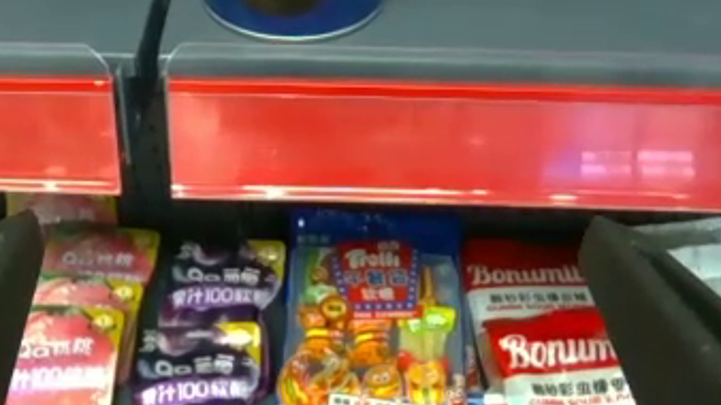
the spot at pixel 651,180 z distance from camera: 9.7 inches
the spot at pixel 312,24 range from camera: 9.2 inches
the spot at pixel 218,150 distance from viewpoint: 9.1 inches
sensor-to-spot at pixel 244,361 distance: 22.8 inches
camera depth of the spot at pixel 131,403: 21.4 inches
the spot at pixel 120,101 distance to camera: 9.0 inches
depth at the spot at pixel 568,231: 28.6 inches
